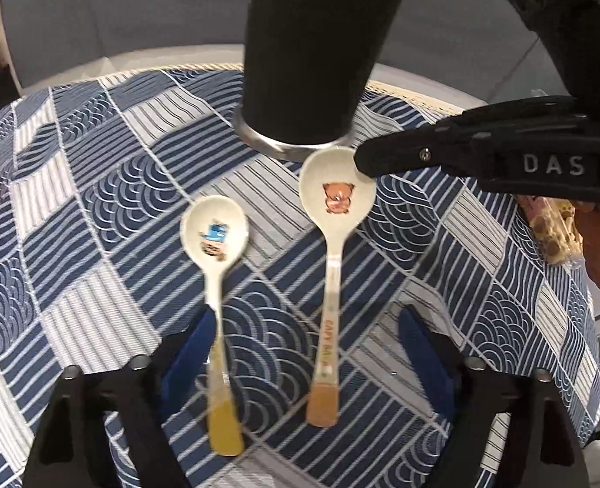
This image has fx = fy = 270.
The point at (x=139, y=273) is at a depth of 14.7 centimetres.
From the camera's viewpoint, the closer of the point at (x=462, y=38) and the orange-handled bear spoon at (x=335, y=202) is the orange-handled bear spoon at (x=335, y=202).
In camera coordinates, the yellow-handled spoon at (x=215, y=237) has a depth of 16.4 centimetres.
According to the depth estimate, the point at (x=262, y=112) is 18.1 centimetres from the camera.
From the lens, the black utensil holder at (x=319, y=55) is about 13.5 centimetres away.
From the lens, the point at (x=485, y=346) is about 16.6 centimetres away.
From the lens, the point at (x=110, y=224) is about 15.6 centimetres away.
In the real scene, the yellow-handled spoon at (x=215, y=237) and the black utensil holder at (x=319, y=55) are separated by 13.3 centimetres, point to point.
